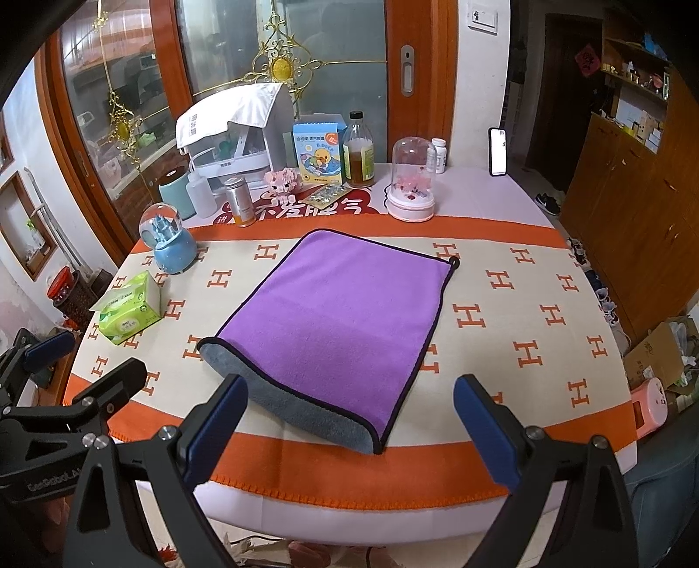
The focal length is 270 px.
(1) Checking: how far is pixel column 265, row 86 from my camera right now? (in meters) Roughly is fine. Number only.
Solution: 0.51
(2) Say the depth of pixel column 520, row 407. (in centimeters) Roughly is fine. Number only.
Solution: 29
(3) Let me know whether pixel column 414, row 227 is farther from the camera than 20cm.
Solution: Yes.
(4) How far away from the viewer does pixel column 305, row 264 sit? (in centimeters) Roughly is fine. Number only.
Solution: 47
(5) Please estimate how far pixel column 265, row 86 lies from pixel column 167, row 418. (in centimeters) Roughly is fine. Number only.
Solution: 77
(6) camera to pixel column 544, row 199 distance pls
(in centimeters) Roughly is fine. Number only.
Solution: 194
